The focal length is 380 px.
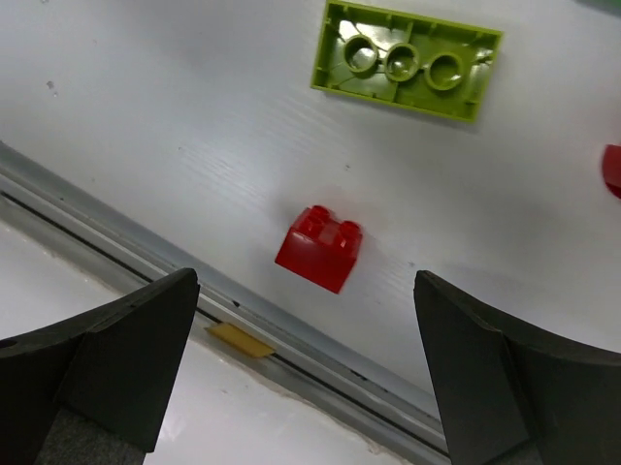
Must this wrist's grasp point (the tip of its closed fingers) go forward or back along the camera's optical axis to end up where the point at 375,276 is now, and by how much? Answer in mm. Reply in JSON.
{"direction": "forward", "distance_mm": 43}

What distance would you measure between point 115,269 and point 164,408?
134mm

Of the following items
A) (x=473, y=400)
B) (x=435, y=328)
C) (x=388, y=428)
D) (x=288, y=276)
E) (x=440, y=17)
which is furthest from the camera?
(x=388, y=428)

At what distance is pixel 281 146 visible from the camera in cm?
18.0

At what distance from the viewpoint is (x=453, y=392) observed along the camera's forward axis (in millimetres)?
106

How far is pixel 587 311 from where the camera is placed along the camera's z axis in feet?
0.58

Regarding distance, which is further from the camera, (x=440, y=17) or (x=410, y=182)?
(x=410, y=182)

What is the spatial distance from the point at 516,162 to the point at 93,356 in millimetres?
166

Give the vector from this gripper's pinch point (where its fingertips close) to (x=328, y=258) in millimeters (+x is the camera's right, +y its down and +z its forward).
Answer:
(10, -7, 14)

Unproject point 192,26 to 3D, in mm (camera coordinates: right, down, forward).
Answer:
(-57, -91, 169)

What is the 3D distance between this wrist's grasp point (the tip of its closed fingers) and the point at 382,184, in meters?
0.06

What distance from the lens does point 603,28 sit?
141mm

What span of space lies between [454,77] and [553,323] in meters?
0.13

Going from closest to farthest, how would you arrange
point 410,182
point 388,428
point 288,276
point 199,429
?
point 410,182 < point 288,276 < point 388,428 < point 199,429

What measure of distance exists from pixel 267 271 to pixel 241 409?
3.72 inches

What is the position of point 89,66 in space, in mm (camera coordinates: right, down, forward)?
(-113, -80, 185)

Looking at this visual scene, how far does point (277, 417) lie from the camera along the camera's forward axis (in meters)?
0.23

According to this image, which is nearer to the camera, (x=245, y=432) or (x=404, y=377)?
(x=404, y=377)

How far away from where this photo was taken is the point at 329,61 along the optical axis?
0.477ft

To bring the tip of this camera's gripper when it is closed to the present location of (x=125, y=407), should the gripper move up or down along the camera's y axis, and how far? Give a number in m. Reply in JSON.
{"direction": "down", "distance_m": 0.026}

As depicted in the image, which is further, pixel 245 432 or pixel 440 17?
pixel 245 432

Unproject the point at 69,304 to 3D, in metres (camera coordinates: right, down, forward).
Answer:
(-0.154, 0.046, 0.232)

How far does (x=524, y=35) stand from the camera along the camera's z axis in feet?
0.48

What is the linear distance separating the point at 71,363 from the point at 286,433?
0.610 ft

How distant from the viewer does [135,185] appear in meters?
0.20

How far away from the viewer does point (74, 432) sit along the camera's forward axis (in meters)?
0.08

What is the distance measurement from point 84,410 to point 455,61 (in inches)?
5.89
